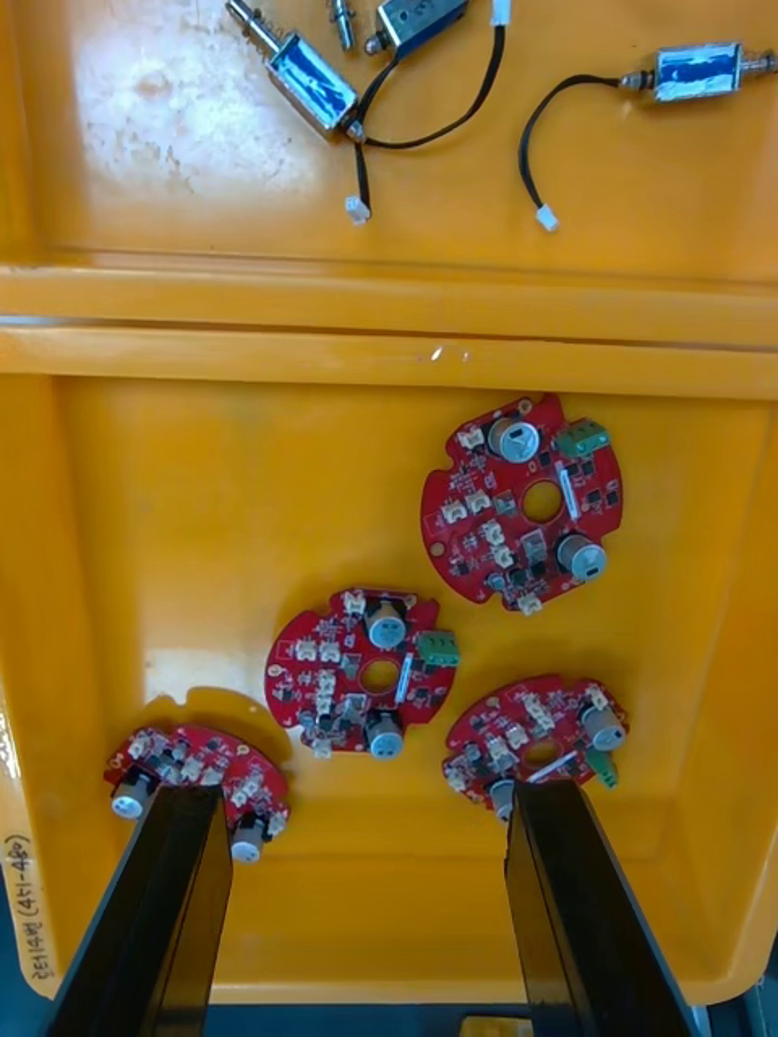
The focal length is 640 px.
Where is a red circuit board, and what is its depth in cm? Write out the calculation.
Position in the image: (465, 516)
Opposite edges: (458, 590), (575, 423)
Size in the image = √((575 − 458)² + (590 − 423)²) = 204 px
True size ≈ 8.6 cm
Depth = focal length × true size / size in the image = 640 × 8.6 / 204 = 27.0 cm
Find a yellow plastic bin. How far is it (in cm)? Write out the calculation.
Position in the image: (203, 401)
Opposite edges: (388, 1000), (389, 156)
Size in the image = √((389 − 388)² + (1000 − 156)²) = 844 px
True size ≈ 36.9 cm
Depth = focal length × true size / size in the image = 640 × 36.9 / 844 = 28.0 cm
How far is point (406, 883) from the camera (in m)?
0.341
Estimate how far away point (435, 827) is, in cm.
34.5
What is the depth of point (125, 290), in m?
0.186
